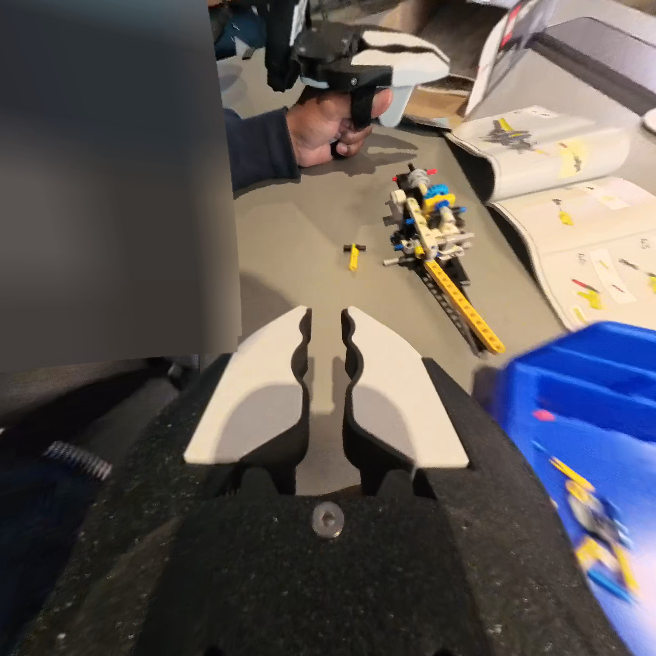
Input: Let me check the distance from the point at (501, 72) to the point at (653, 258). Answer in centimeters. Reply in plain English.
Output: The distance is about 34 centimeters.
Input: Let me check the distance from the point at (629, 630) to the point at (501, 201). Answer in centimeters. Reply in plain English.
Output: The distance is about 33 centimeters.
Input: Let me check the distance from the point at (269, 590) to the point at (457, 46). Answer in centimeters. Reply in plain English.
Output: The distance is about 60 centimeters.
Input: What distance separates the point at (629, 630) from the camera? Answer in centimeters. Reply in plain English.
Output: About 15 centimeters.
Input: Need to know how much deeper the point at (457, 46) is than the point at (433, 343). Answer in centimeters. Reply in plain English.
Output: About 15 centimeters.
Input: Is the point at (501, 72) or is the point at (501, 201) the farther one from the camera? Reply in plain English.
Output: That would be the point at (501, 72).
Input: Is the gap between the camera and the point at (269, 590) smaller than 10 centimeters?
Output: yes
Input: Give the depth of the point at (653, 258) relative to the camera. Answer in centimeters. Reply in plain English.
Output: It's 24 centimeters away.
